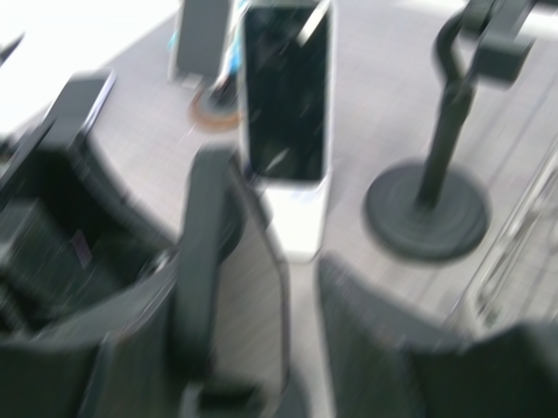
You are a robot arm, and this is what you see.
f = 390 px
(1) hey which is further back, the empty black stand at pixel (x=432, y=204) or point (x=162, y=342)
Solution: the empty black stand at pixel (x=432, y=204)
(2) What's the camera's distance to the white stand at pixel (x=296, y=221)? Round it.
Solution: 38 centimeters
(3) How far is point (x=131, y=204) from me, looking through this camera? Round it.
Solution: 18 centimeters
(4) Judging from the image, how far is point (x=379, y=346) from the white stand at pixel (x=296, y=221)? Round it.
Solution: 32 centimeters
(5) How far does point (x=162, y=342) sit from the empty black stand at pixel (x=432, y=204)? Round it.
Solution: 31 centimeters
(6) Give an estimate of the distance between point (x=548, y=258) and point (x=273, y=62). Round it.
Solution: 28 centimeters
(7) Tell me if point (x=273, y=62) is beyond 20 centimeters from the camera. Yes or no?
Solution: yes
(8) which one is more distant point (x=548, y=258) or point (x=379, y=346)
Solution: point (x=548, y=258)
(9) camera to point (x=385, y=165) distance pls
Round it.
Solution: 42 centimeters
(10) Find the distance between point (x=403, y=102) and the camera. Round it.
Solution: 47 centimeters
